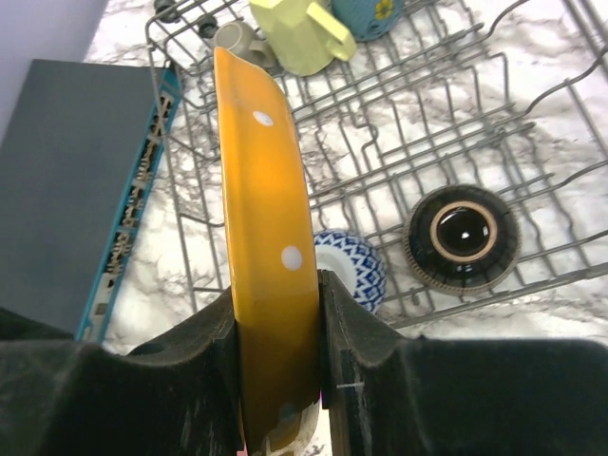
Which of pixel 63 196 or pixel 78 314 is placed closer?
pixel 78 314

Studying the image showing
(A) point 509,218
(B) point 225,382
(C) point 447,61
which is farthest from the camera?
(C) point 447,61

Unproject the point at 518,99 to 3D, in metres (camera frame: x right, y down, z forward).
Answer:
(0.227, -0.141, 0.396)

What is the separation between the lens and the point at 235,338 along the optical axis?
91 mm

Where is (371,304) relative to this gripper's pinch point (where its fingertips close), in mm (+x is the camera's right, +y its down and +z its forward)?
(72, 55, 229)

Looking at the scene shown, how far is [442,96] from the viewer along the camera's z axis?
423mm

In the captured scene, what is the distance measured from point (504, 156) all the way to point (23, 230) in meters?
0.656

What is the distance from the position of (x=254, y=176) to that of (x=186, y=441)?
0.070 meters

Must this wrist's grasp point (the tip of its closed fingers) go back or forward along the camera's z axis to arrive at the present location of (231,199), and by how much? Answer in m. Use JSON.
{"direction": "back", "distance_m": 0.044}

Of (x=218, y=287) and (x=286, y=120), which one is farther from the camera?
(x=218, y=287)

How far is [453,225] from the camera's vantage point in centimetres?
32.6

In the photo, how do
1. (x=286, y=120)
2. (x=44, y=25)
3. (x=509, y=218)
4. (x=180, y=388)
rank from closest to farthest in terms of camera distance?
(x=180, y=388)
(x=286, y=120)
(x=509, y=218)
(x=44, y=25)

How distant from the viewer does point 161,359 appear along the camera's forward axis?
0.215 feet

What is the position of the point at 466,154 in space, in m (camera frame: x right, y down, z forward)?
(0.172, -0.082, 0.399)

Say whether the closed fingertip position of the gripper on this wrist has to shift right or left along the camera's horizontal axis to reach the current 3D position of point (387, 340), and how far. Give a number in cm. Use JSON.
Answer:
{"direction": "right", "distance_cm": 2.3}

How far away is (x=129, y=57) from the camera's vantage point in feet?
1.980

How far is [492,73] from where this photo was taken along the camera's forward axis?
0.410 meters

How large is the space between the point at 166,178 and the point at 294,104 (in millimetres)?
211

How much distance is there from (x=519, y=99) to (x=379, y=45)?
0.580 ft

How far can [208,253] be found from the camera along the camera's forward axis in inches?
19.18

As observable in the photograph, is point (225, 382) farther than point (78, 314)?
No

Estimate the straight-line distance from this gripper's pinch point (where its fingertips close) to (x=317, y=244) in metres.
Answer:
0.235

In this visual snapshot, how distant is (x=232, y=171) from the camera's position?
108mm

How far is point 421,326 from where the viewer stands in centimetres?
38.7

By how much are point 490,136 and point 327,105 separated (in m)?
0.192

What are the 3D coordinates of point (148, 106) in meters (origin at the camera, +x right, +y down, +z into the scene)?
(-0.218, -0.171, 0.510)

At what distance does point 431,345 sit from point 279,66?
51.2 cm
